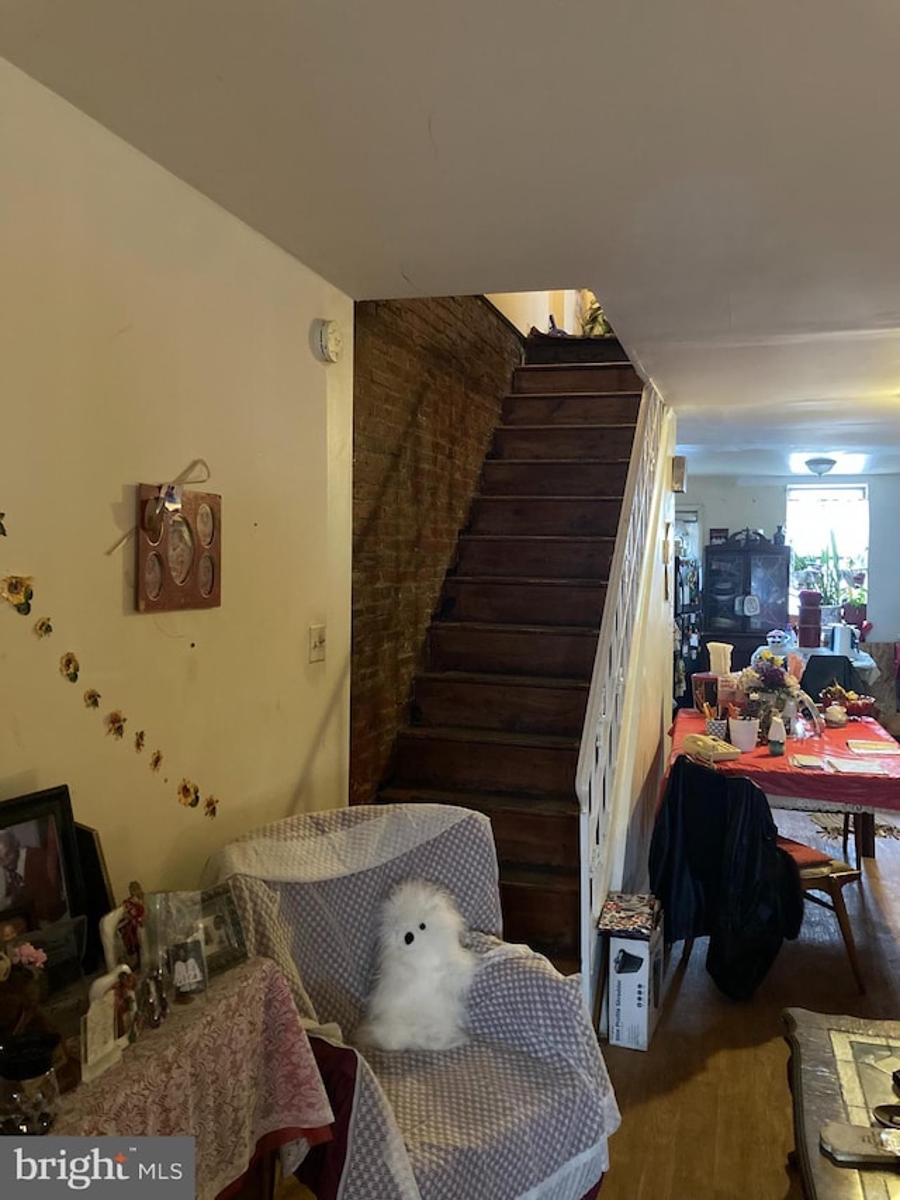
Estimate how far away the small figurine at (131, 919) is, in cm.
176.8
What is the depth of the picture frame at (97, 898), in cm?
180.8
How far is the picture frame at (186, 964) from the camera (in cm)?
177.7
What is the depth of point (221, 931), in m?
1.917
